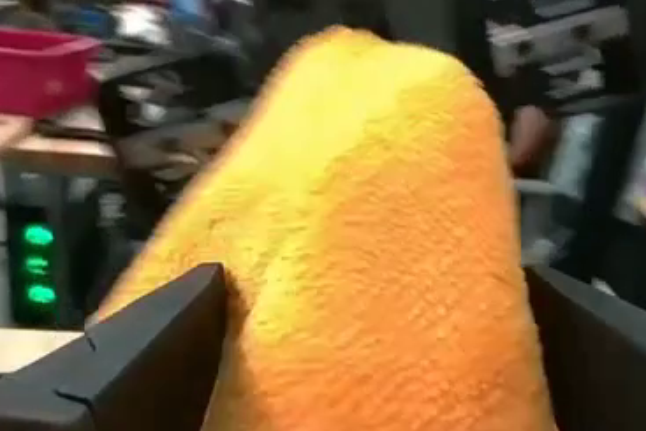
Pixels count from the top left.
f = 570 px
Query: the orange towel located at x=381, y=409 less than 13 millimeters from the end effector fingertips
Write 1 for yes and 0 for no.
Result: 0
